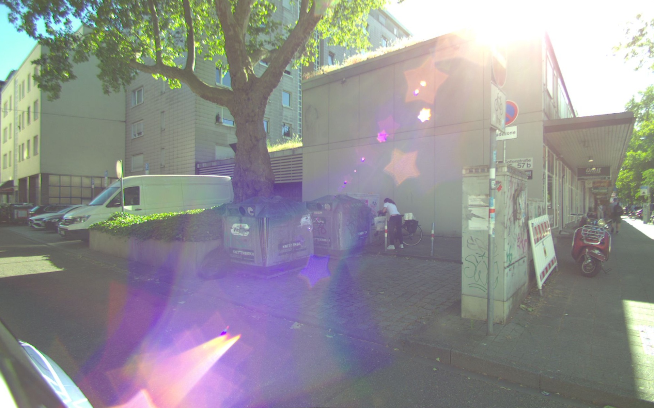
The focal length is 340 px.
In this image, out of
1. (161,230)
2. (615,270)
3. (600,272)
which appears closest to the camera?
(600,272)

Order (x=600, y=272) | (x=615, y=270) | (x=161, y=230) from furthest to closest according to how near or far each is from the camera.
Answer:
1. (x=161, y=230)
2. (x=615, y=270)
3. (x=600, y=272)

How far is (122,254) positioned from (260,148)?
5322 millimetres

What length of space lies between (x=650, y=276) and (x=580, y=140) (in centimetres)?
721

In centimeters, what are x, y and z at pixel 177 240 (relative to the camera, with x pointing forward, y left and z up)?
(758, 323, -82)

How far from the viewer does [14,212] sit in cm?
2269

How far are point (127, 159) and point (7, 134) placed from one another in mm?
16376

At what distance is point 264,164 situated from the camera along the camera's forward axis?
12.1 m

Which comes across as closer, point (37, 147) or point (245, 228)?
point (245, 228)

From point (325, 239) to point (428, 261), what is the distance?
2.64 metres

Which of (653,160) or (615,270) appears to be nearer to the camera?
(615,270)

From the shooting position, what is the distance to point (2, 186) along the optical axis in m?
32.9

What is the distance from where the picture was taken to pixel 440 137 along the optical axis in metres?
12.3

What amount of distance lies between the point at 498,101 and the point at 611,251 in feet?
15.6

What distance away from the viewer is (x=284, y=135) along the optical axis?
1156 inches

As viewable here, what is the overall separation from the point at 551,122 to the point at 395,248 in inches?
238

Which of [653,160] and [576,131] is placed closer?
[576,131]

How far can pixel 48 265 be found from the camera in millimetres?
8765

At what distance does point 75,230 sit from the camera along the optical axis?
11770mm

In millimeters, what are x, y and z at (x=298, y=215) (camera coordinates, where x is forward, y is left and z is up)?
(7289, 505, -256)

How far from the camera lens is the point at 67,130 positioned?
27466mm

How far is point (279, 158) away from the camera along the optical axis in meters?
18.0

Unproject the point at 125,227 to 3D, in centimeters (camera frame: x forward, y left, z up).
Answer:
(946, 546, -67)
